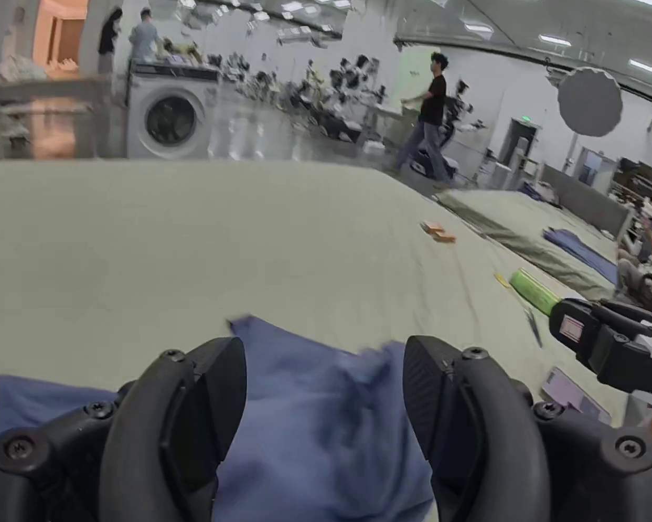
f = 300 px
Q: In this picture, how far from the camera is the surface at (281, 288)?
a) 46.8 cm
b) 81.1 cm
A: a
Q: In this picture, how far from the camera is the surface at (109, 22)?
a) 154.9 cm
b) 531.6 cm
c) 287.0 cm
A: c
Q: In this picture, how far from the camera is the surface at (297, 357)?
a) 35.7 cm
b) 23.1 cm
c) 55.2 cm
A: a
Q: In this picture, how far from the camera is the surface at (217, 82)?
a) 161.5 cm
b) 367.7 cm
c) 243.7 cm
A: a
